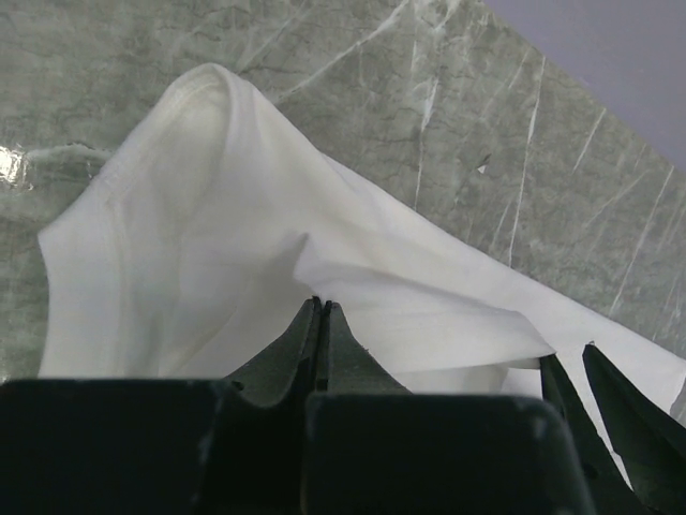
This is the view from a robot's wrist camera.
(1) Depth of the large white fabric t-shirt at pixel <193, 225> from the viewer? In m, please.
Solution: 0.187 m
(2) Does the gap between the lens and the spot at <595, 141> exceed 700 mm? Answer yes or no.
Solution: No
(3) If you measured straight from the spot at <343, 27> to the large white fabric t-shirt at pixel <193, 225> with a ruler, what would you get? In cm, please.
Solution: 12.5 cm
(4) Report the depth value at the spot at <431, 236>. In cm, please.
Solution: 25.9 cm
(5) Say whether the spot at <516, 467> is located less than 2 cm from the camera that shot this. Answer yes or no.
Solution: No
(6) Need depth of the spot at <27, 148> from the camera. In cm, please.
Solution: 15.3 cm
